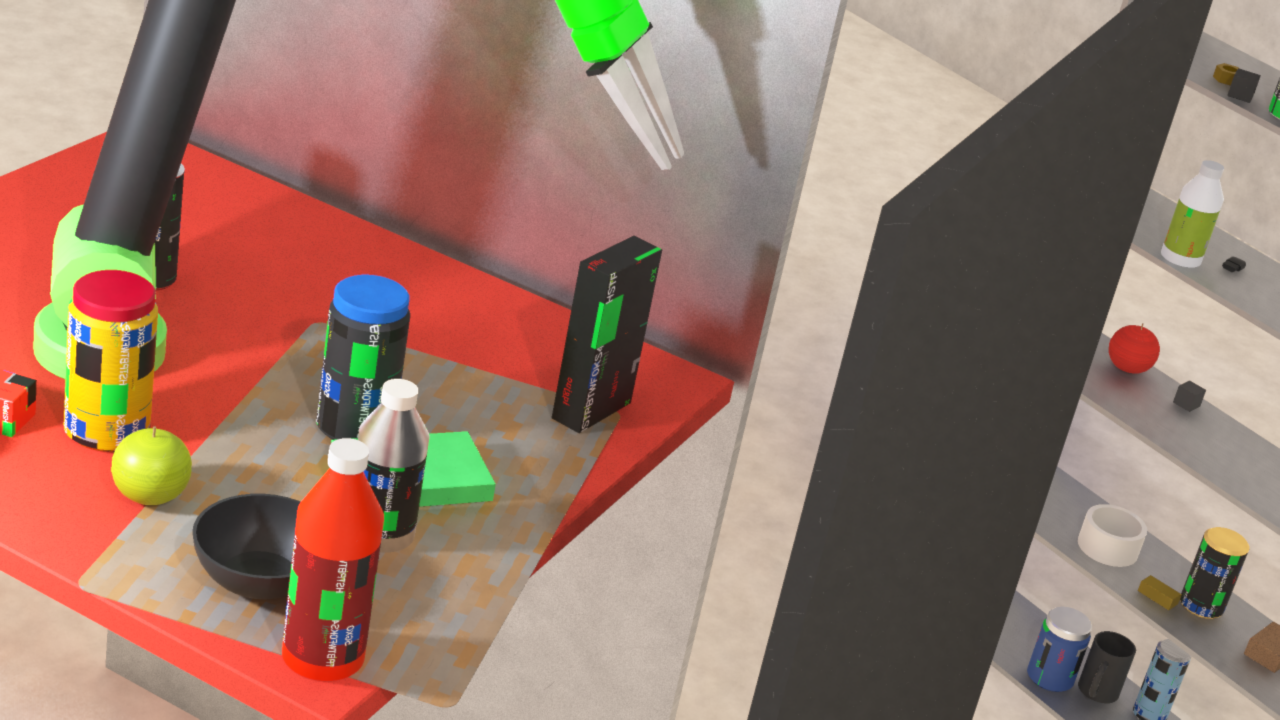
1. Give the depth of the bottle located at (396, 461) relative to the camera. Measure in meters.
roughly 1.78 metres
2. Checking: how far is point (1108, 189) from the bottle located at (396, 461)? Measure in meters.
roughly 0.64 metres
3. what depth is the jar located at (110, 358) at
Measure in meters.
roughly 1.83 metres
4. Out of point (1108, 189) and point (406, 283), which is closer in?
point (1108, 189)
